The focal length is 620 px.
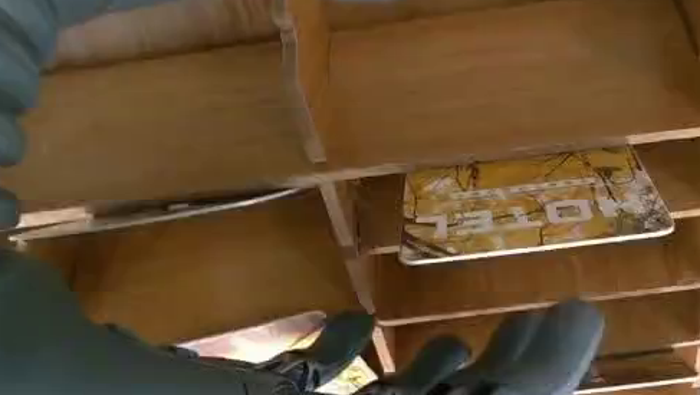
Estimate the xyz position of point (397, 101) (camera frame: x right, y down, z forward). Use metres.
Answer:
(0.013, -0.025, 0.166)

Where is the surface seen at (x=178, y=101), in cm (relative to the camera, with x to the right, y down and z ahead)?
(-4.7, -2.6, 18.5)

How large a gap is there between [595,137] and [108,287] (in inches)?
6.42

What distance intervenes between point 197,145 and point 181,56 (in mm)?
40

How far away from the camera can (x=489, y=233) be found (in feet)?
0.409

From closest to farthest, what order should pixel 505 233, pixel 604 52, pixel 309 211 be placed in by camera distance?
pixel 505 233, pixel 604 52, pixel 309 211

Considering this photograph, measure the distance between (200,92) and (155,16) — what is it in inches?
1.07

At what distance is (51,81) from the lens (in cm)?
20.5

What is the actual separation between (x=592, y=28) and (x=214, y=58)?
0.357ft

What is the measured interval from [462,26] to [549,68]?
1.19 inches

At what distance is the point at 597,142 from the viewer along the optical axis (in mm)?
144

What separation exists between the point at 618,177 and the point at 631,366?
0.270 feet

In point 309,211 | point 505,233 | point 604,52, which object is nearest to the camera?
point 505,233

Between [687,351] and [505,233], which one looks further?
[687,351]

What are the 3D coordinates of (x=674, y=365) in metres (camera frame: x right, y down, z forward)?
(0.105, 0.054, 0.185)

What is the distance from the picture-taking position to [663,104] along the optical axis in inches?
5.69

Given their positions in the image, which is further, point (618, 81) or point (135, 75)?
point (135, 75)

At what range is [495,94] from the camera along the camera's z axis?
0.159 metres

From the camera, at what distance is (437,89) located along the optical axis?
16.5 cm

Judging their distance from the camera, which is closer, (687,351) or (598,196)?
(598,196)

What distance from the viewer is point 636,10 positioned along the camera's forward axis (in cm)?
16.7

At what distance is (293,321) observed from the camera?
0.193 m

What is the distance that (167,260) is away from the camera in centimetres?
21.8
